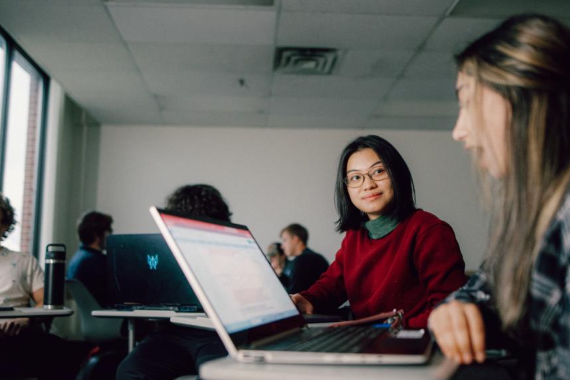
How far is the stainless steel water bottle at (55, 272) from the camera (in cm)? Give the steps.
Opposite edges: (56, 243), (53, 309)
True span ≈ 30.1 cm
Apparent span = sqrt((56 - 53)^2 + (309 - 243)^2) = 66 px
Focal length ≈ 520 px
Distance from the camera = focal length * true span / apparent span = 520 * 30.1 / 66 = 237.2 cm
